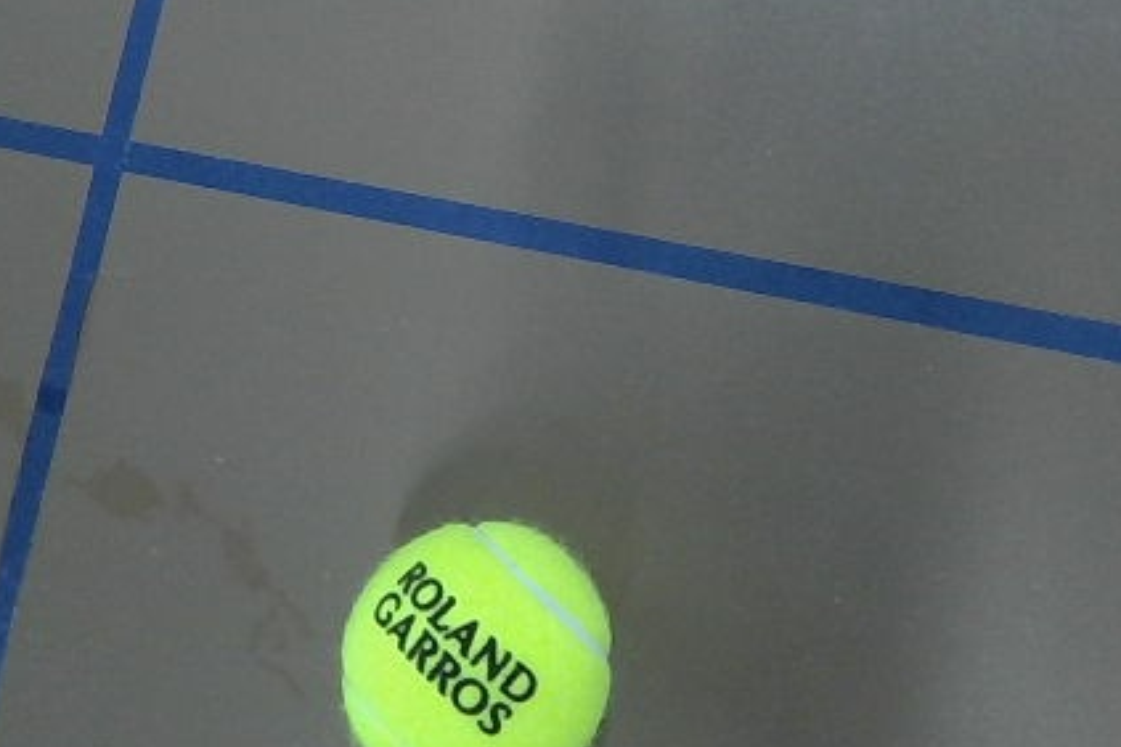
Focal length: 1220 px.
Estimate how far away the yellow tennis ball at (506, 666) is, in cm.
29.9
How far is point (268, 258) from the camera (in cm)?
37.8
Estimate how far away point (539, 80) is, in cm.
36.9
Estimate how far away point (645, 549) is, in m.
0.35
